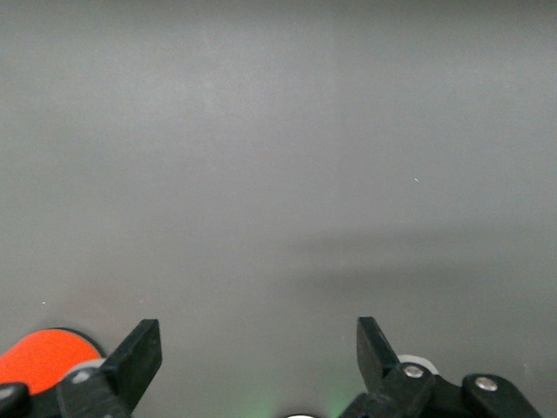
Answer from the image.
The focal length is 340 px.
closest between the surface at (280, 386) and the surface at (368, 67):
surface at (368, 67)
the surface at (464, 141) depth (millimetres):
578
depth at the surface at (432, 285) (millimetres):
626
